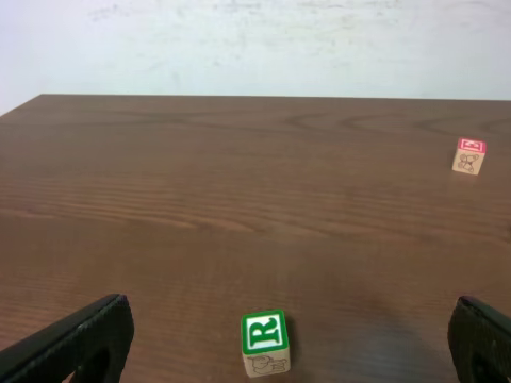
1. What is the forward (approach-axis) distance from the jaw tips to the block seen at (262, 326)? Give it in mm. Digits only.
98
2. Tell me the up/down offset of the block seen at (262, 326) relative to the end effector's line of sight in the wrist image. Give it in mm. Digits only. Count up as positive.
-111
3. Could you tell me how far to the left or right the block seen at (262, 326) is from the fingers? Give it in mm. Digits only. Positive means right.
-16
